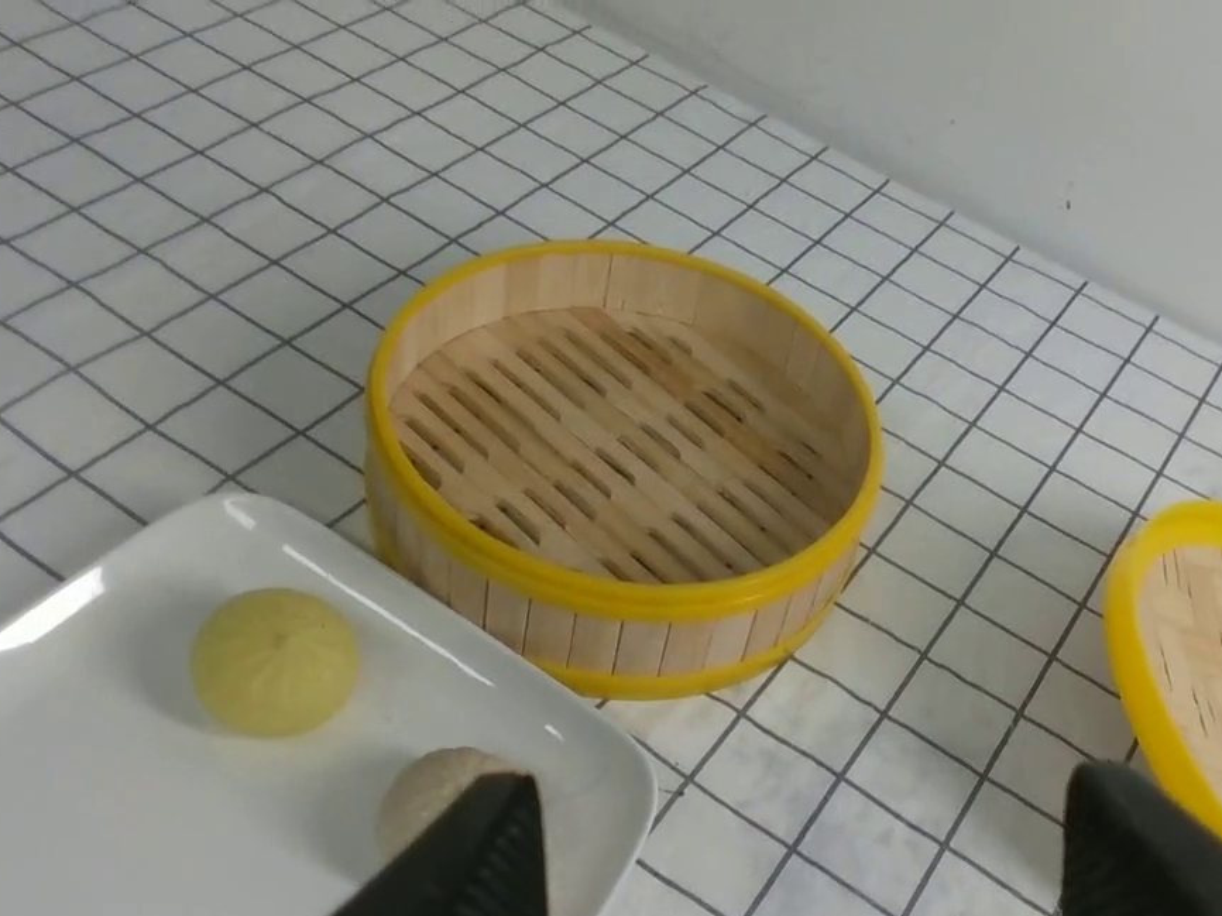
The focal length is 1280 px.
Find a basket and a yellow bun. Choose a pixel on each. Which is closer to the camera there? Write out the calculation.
Basket: pixel (627, 428), depth ≈ 59.2 cm
Yellow bun: pixel (275, 654), depth ≈ 45.5 cm
Depths: 45.5 < 59.2
Closer: yellow bun
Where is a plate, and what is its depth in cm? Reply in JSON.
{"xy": [86, 851], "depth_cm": 43.2}
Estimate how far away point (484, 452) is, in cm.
56.3
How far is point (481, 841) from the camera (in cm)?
9.9
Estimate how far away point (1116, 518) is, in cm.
65.6
